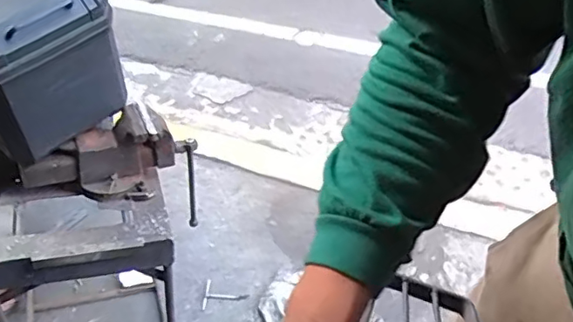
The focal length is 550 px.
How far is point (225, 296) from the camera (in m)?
1.614
